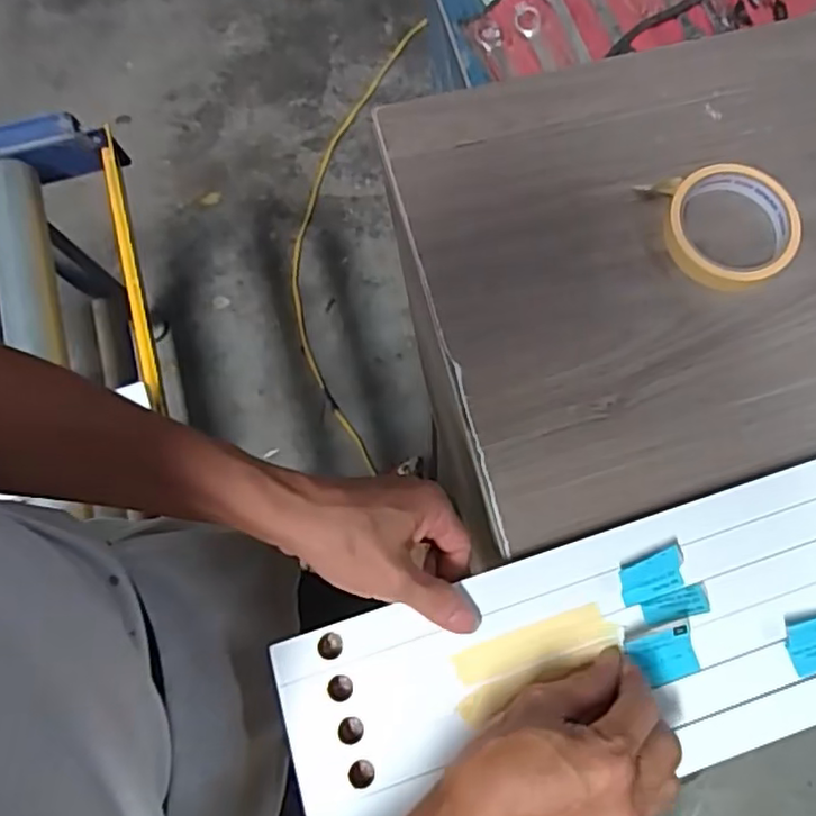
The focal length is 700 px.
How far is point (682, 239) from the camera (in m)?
0.50
